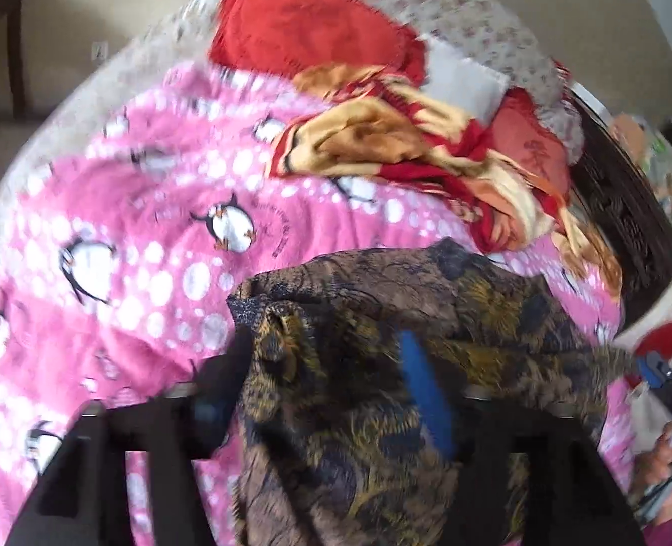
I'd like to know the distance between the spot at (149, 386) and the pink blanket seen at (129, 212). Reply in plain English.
I get 12.3 cm.
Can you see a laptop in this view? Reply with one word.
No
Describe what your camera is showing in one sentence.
The gripper is over a dark patterned cloth lying on a pink penguin-print blanket on a bed, with red pillows and a crumpled red and tan cloth further back.
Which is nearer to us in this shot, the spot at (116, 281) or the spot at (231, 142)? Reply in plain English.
The nearer one is the spot at (116, 281).
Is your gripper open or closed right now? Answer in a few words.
It is open.
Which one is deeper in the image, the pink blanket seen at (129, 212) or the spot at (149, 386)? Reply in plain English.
I think the pink blanket seen at (129, 212).
